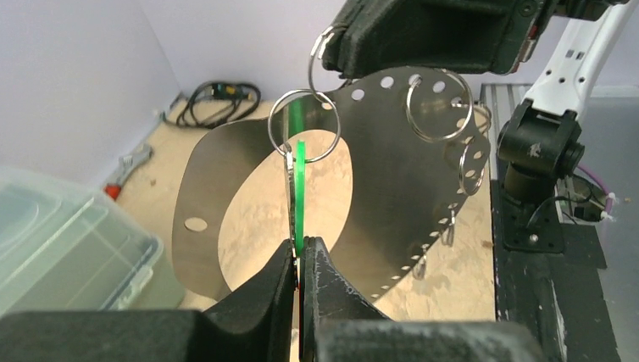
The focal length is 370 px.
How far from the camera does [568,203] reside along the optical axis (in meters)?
0.50

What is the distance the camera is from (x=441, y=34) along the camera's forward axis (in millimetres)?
132

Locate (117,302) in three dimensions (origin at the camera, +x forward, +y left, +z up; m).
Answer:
(0.384, 0.214, -0.128)

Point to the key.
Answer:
(301, 189)

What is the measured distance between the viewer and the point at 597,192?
1.631 feet

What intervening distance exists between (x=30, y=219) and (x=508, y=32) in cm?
41.7

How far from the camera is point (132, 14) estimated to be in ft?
2.61

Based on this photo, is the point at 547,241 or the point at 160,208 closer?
the point at 547,241

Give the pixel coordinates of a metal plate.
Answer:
(391,180)

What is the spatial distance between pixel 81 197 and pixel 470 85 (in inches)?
27.61

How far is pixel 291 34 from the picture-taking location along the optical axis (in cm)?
76.7

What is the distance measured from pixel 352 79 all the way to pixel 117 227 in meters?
0.37

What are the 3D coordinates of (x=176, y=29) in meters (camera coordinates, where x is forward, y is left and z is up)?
(0.837, 0.329, 0.349)

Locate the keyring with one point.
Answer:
(321, 46)

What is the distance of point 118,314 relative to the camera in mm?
34

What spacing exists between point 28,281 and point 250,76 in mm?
659

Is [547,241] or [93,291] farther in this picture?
[547,241]

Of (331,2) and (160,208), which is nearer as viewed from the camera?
(160,208)

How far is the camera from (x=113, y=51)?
75.5cm

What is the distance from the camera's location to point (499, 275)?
17.65 inches
